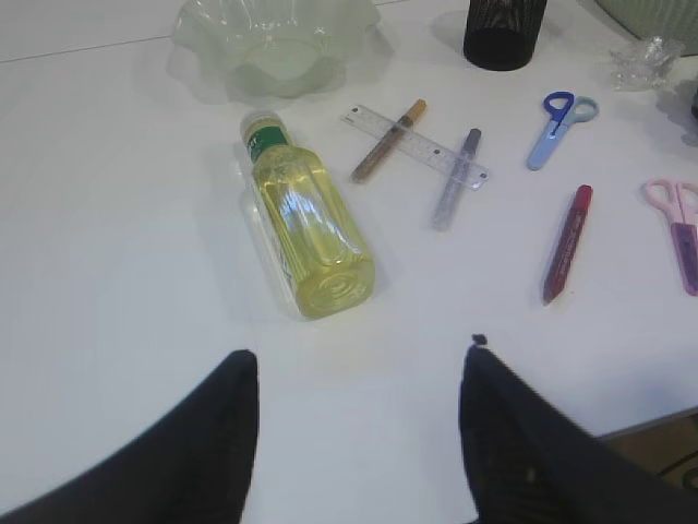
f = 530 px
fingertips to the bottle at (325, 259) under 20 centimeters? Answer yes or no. No
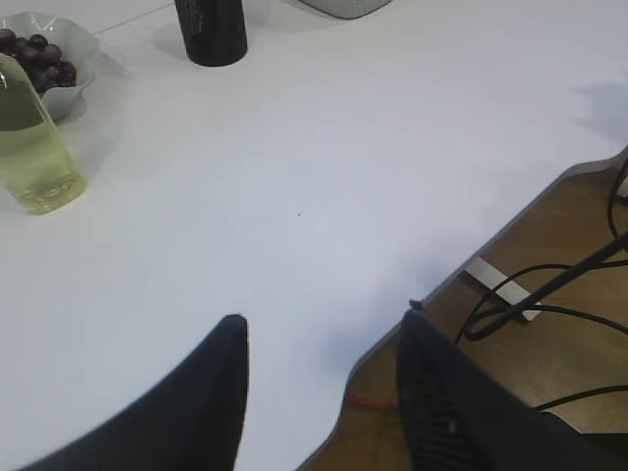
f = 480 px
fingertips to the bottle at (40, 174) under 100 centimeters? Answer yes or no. Yes
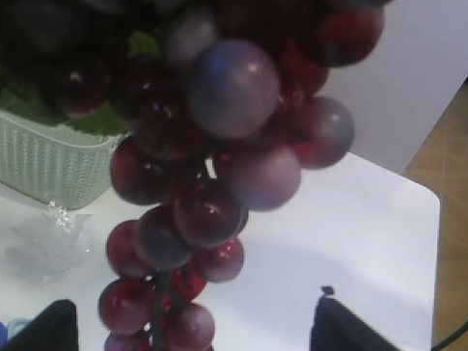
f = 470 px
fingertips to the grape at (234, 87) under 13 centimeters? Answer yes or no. Yes
